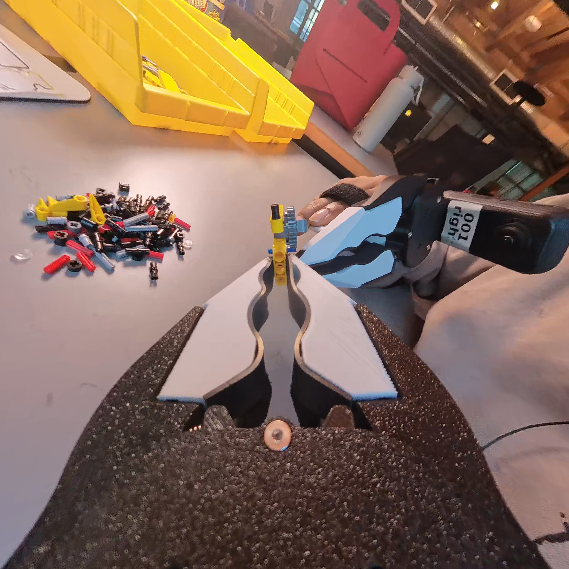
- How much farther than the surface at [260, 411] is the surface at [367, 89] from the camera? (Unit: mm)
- 673 mm
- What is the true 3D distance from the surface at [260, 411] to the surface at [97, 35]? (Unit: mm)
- 412 mm
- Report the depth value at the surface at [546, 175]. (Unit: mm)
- 4723 mm
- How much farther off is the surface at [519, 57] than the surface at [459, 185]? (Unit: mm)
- 3377 mm
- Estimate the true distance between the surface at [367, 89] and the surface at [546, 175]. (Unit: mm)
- 6410 mm
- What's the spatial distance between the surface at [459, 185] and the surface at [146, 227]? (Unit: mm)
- 1172 mm
